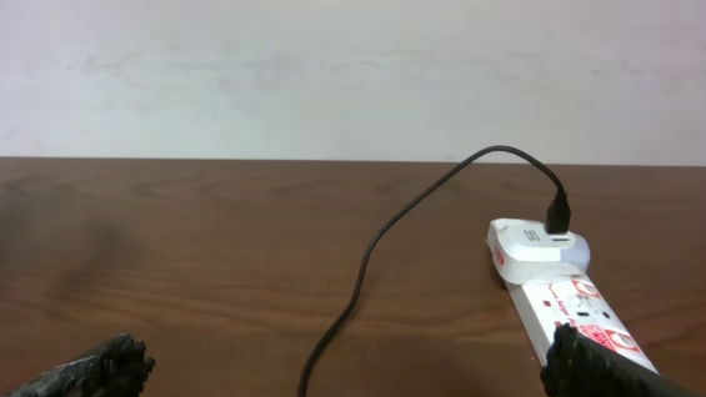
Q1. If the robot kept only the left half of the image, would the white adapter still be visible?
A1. no

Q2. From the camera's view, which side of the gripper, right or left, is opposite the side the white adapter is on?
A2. left

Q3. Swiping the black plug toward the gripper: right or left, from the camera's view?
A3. left

